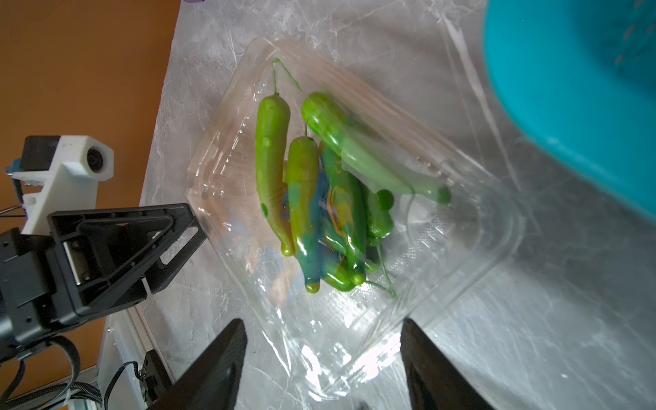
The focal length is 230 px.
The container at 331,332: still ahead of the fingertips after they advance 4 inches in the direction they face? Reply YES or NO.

NO

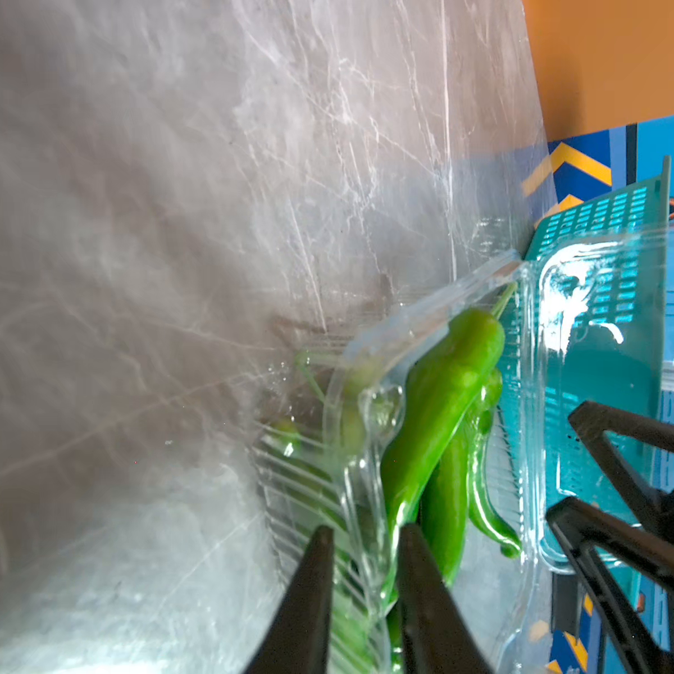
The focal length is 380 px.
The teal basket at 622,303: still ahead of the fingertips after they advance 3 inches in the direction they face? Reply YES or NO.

YES

